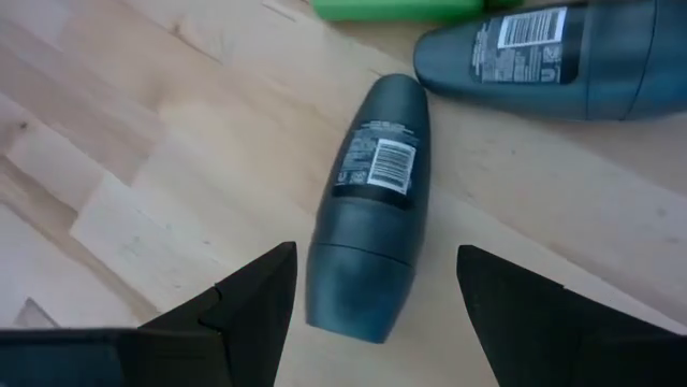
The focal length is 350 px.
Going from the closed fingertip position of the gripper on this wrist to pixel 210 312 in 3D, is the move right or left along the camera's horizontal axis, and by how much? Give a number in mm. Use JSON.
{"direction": "left", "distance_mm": 35}

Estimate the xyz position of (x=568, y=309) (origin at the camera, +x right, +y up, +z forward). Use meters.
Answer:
(0.042, -0.021, 0.065)

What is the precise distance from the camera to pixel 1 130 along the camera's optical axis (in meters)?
0.223

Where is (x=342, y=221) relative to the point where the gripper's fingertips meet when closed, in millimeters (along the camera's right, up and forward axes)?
(-11, 10, 19)

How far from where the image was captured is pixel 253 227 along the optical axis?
178mm

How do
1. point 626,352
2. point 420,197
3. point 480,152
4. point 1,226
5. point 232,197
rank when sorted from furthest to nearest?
1. point 1,226
2. point 232,197
3. point 480,152
4. point 420,197
5. point 626,352

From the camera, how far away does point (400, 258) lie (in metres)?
0.127

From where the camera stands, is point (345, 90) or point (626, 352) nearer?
point (626, 352)

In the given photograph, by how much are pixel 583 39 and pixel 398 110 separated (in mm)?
69

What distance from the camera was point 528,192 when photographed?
153mm

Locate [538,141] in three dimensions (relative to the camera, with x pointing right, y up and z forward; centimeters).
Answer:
(8.6, 2.5, 15.4)

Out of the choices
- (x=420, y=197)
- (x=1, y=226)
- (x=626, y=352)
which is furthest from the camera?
(x=1, y=226)

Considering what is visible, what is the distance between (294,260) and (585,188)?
129mm

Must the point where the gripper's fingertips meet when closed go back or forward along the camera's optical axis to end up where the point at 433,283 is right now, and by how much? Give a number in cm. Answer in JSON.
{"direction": "forward", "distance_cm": 4.7}

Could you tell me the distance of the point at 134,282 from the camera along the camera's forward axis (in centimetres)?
18.9

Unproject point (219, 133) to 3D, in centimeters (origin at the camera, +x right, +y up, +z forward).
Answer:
(-6.9, 3.4, 18.9)

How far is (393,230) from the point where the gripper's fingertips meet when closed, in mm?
20

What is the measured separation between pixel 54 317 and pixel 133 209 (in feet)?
0.256

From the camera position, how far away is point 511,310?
78 millimetres

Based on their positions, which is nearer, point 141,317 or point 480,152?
point 480,152

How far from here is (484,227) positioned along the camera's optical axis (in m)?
0.155

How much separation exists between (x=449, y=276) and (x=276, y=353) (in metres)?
0.094

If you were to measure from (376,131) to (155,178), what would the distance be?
0.132 m

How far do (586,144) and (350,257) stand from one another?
115 millimetres

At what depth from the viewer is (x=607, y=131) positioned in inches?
5.86

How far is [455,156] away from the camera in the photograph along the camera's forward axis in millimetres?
161
